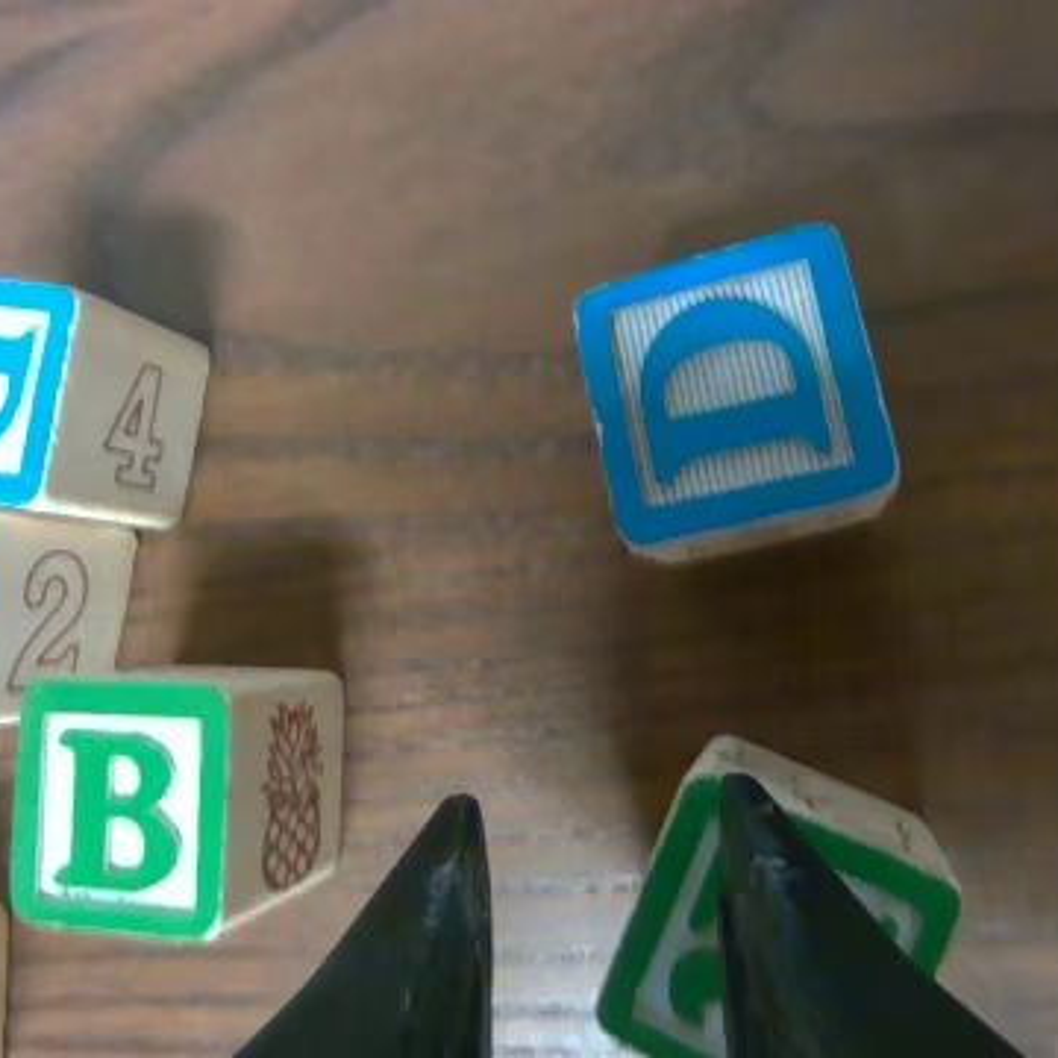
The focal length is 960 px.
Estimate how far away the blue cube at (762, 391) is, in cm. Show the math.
Real size ≈ 3.0 cm
Endpoints: (601, 434), (874, 362)
Size in pixels = √((874 − 601)² + (434 − 362)²) = 282 px
Distance = focal length × real size / size in pixels = 960 × 3.0 / 282 = 10.2 cm
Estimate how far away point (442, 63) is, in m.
0.150
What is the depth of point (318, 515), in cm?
14.7
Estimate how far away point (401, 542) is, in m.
0.143
